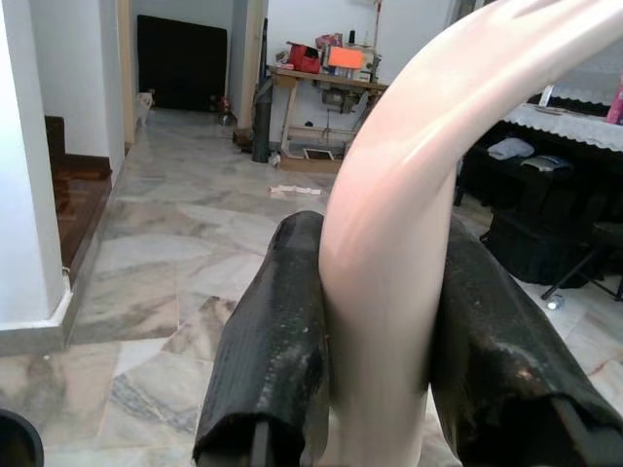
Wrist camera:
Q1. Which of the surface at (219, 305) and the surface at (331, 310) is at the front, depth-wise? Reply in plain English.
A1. The surface at (331, 310), it seems.

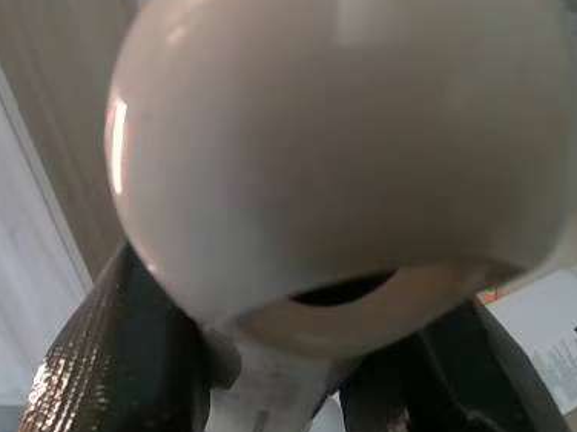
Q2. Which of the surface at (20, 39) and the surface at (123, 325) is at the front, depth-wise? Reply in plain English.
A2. The surface at (123, 325), it seems.

